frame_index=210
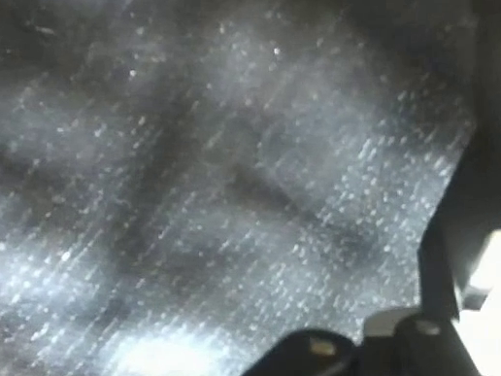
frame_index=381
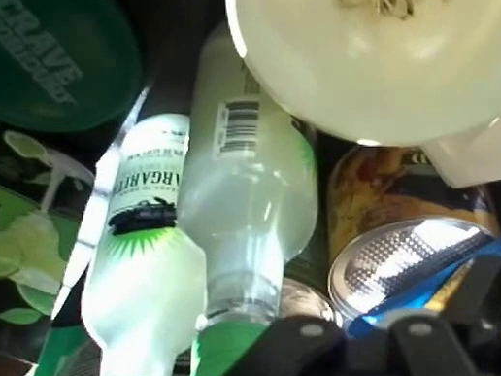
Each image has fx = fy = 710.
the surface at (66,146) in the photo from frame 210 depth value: 7 inches
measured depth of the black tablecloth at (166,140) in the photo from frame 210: 7 inches
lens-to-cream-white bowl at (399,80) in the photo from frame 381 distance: 10 inches
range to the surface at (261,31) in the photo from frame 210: 6 inches
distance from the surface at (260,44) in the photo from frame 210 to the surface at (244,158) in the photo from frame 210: 1 inch
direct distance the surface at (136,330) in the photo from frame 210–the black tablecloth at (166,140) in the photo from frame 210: 2 inches
